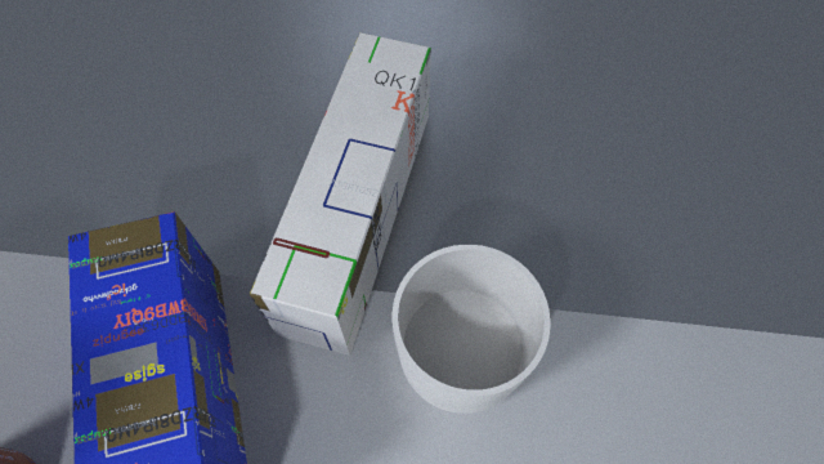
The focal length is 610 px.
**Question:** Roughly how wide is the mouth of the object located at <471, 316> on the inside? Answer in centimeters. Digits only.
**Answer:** 6.3

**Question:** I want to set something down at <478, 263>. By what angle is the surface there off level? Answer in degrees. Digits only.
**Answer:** 88

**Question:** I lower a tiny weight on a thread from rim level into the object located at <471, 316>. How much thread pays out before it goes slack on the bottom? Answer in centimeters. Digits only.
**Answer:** 4.7

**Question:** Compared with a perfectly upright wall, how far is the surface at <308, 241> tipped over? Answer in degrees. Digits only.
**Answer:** 90

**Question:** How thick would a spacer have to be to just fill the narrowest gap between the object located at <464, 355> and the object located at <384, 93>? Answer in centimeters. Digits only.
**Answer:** 2.0

